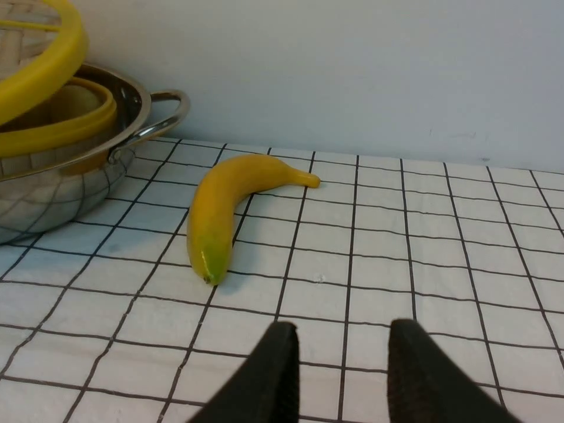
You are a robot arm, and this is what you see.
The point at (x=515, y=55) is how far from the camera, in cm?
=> Along the camera's viewing axis, the point at (x=515, y=55) is 52 cm out.
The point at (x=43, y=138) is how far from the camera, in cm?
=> Along the camera's viewing axis, the point at (x=43, y=138) is 40 cm out.
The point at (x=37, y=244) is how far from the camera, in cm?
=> Along the camera's viewing axis, the point at (x=37, y=244) is 43 cm out.
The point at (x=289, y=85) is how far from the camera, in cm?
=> Along the camera's viewing axis, the point at (x=289, y=85) is 57 cm out.
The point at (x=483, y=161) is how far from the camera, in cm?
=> Along the camera's viewing axis, the point at (x=483, y=161) is 59 cm out.
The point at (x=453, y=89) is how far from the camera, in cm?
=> Along the camera's viewing axis, the point at (x=453, y=89) is 54 cm out.
